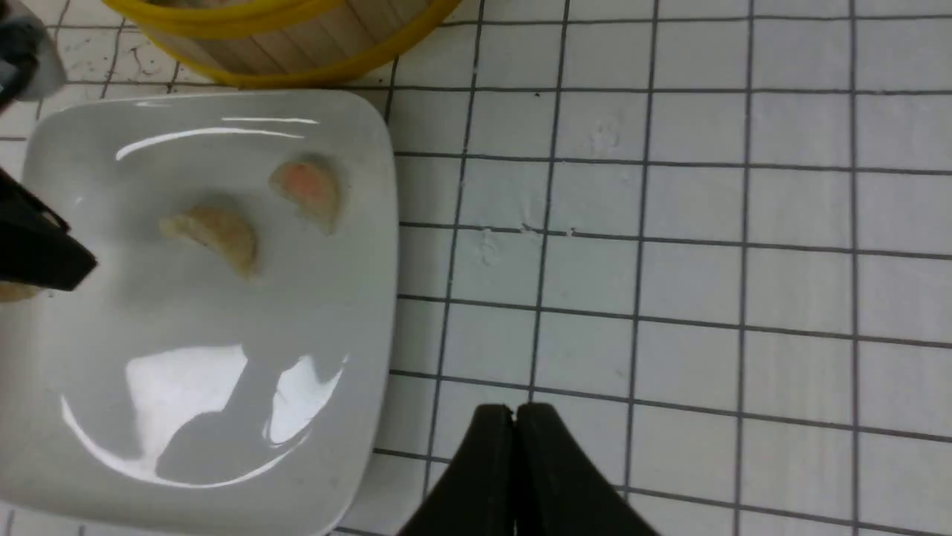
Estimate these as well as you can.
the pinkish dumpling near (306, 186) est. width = 36 millimeters
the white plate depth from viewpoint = 344 millimeters
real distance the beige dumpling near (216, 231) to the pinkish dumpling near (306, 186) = 53 millimeters
